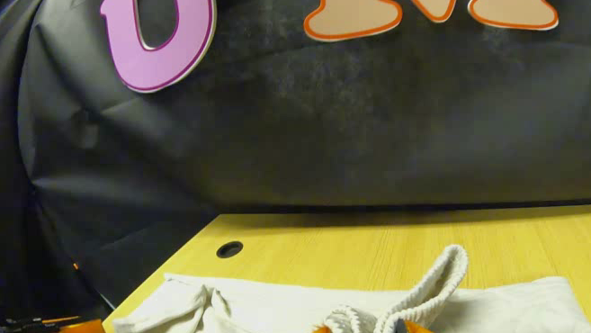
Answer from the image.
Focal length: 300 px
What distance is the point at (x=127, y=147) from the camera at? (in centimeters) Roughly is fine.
49cm
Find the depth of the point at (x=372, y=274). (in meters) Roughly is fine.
0.36m
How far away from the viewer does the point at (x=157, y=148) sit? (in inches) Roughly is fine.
20in
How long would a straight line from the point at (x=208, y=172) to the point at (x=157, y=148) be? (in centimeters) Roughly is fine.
11cm
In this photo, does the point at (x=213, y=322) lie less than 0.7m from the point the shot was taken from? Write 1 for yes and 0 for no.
1
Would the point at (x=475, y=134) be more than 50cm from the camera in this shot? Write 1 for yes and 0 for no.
0
